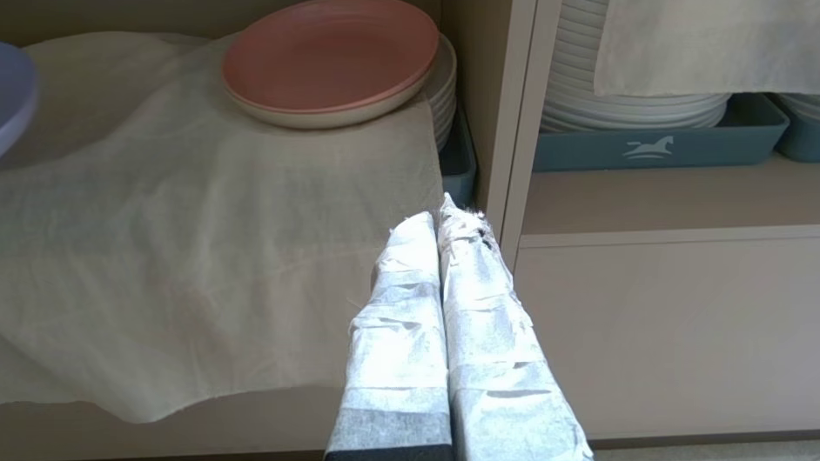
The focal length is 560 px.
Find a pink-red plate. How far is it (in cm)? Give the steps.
Position in the image: (339, 51)
Edge pixels: (223, 69), (438, 41)
Apparent size = sqrt((438 - 223)**2 + (69 - 41)**2) = 217 px
Real size ~ 19.1 cm
Depth = focal length * real size / apparent size = 560 * 19.1 / 217 = 49.3 cm
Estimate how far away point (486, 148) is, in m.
0.430
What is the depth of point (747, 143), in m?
0.508
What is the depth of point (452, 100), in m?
0.488
